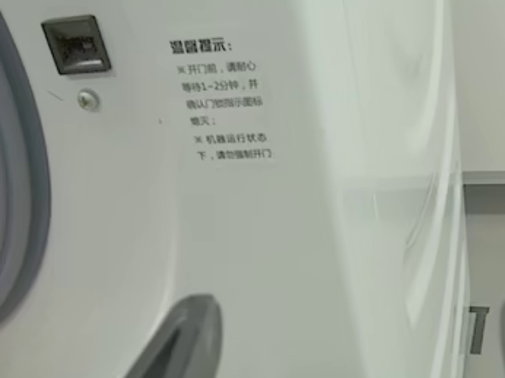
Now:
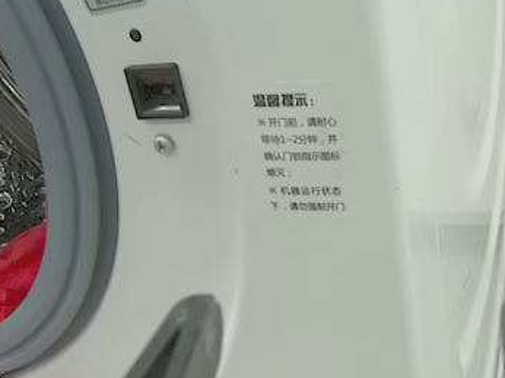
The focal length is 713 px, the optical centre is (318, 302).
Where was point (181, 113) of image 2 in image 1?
[102, 66]
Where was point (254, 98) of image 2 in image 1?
[171, 45]
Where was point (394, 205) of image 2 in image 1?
[320, 149]
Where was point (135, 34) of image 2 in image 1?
out of view
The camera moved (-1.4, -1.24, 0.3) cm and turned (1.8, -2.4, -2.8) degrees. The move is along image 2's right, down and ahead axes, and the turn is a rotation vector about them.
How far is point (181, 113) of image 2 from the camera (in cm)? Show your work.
Match in image 1: (102, 66)
Lens distortion: small
Without the rotation = (102, 66) rotated by (-1.8, 2.4, 2.8) degrees = (147, 84)
Parallax in x = 147 - 181 = -34 px
Pixels from centre = 147 - 318 = -171 px
Depth = (focal length × move right - pixels from centre × move ahead) / parallax = (713 × (-1.4) - (-171) × 0.3) / (-34) = (-998.2 - (-51.3)) / (-34) = -946.9 / (-34) = 27.8 cm
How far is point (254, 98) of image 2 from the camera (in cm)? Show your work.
Match in image 1: (171, 45)
Lens distortion: small
Without the rotation = (171, 45) rotated by (-1.8, 2.4, 2.8) degrees = (215, 66)
Parallax in x = 215 - 254 = -39 px
Pixels from centre = 215 - 318 = -103 px
Depth = (focal length × move right - pixels from centre × move ahead) / parallax = (713 × (-1.4) - (-103) × 0.3) / (-39) = (-998.2 - (-30.9)) / (-39) = -967.3 / (-39) = 24.8 cm
